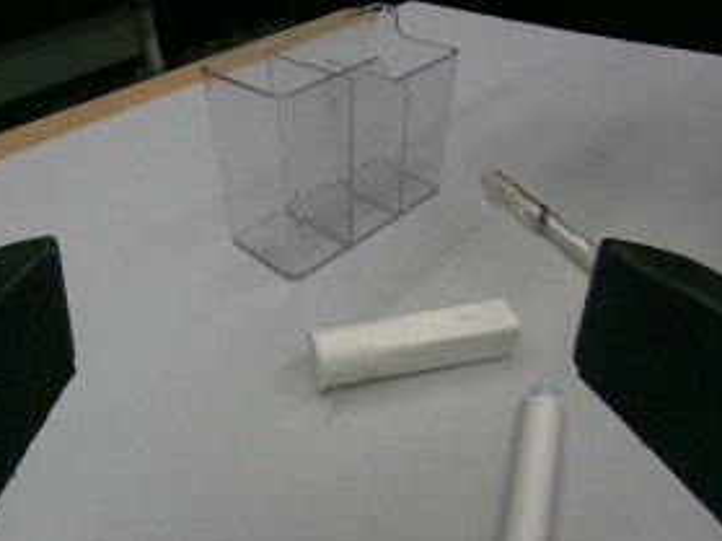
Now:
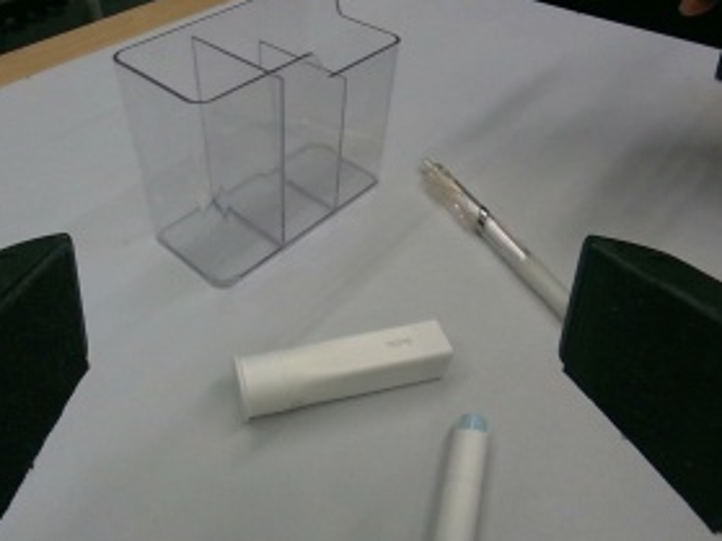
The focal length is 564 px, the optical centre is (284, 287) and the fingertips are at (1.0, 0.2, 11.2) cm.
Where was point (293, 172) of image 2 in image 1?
[359, 182]
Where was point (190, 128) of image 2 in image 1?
[270, 122]
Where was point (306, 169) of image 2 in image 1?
[371, 180]
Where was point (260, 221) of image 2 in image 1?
[328, 224]
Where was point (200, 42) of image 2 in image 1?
[277, 57]
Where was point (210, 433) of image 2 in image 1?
[286, 403]
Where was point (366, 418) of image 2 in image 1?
[437, 390]
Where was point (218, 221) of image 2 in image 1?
[291, 225]
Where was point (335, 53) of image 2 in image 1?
[397, 64]
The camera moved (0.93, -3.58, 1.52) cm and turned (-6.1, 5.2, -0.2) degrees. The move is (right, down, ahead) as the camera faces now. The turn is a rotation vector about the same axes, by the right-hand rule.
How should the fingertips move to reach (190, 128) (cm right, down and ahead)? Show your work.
Same point in image 1: (270, 122)
Lens distortion: small
With the camera's turn undone = (270, 122) rotated by (6.1, -5.2, 0.2) degrees = (218, 53)
Parallax in y = 53 − 128 = -75 px
Pixels from centre = 53 − 287 = -234 px
Depth = (focal length × move down − pixels from centre × move ahead) / parallax = (564 × (-3.58) − (-234) × 1.52) / (-75) = (-2019.12 − (-355.68)) / (-75) = -1663.44 / (-75) = 22.2 cm
Right of the camera = (x − centre x) × depth / focal length = (190 − 284) × 22.2 / 564 = -3.7 cm
Down from the camera = (y − centre y) × depth / focal length = (128 − 287) × 22.2 / 564 = -6.3 cm
From the fingertips = (right, down, depth) − fingertips = (-3.7, -6.3, 22.2) − (1.0, 0.2, 11.2) = (-4.7, -6.5, 11.0) cm
Between the fingers? no
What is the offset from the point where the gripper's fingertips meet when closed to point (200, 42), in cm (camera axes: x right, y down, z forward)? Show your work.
Same point in image 1: (277, 57)
Lens distortion: small
With the camera's turn undone = (277, 57) rotated by (6.1, -5.2, 0.2) degrees = (225, -18)
Parallax in y = -18 − 42 = -60 px
Pixels from centre = -18 − 287 = -305 px
Depth = (focal length × move down − pixels from centre × move ahead) / parallax = (564 × (-3.58) − (-305) × 1.52) / (-60) = (-2019.12 − (-463.6)) / (-60) = -1555.52 / (-60) = 25.9 cm
Right of the camera = (x − centre x) × depth / focal length = (200 − 284) × 25.9 / 564 = -3.9 cm
Down from the camera = (y − centre y) × depth / focal length = (42 − 287) × 25.9 / 564 = -11.3 cm
From the fingertips = (right, down, depth) − fingertips = (-3.9, -11.3, 25.9) − (1.0, 0.2, 11.2) = (-4.9, -11.5, 14.7) cm
Between the fingers? no
